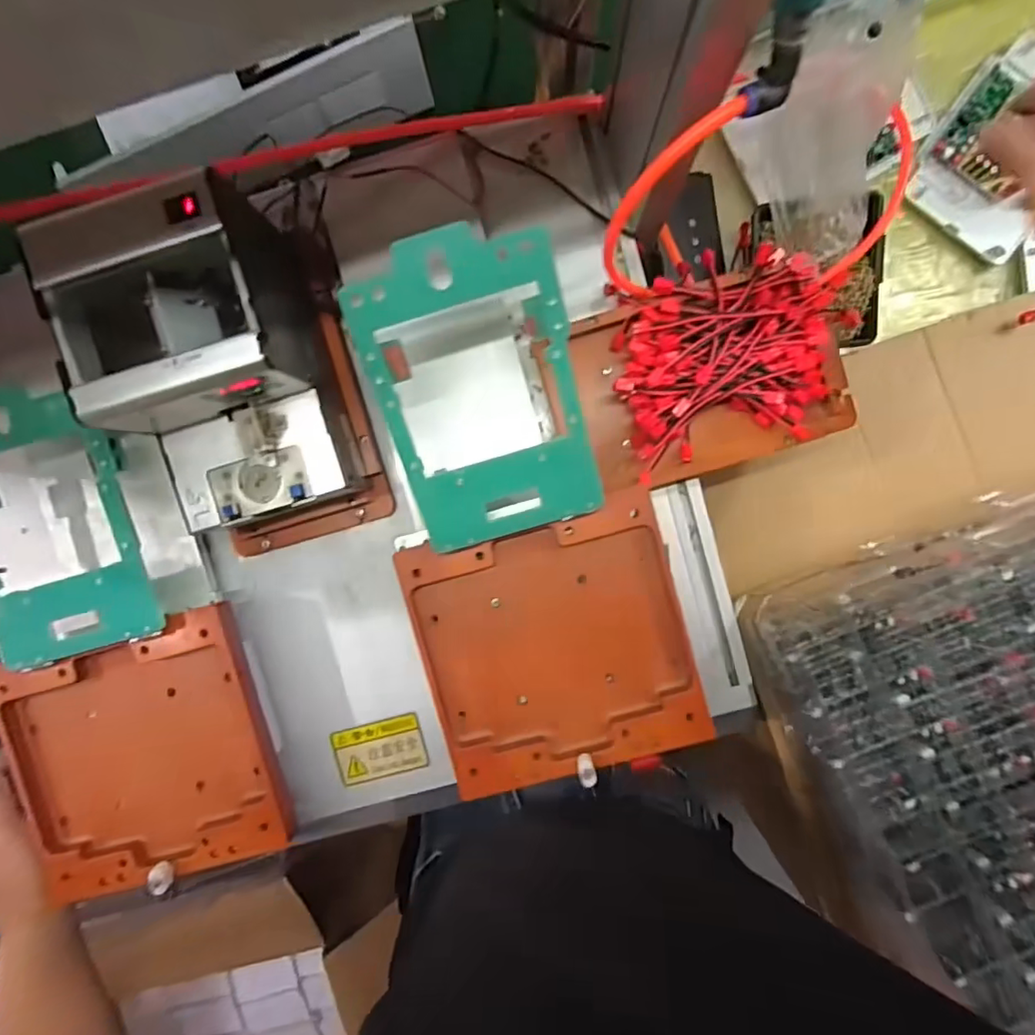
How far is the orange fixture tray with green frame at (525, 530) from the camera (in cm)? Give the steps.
Opposite edges: (449, 224), (598, 767)
Actual size ≈ 39.9 cm
Size in the image = √((598 − 449)² + (767 − 224)²) = 563 px
Focal length ≈ 570 px
Depth = focal length × actual size ÷ size in the image = 570 × 39.9 ÷ 563 = 40.4 cm
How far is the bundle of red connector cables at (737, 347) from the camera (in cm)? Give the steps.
Opposite edges: (683, 264), (683, 461)
Actual size ≈ 15.5 cm
Size in the image = 461 − 264 = 197 px
Depth = focal length × actual size ÷ size in the image = 570 × 15.5 ÷ 197 = 44.8 cm
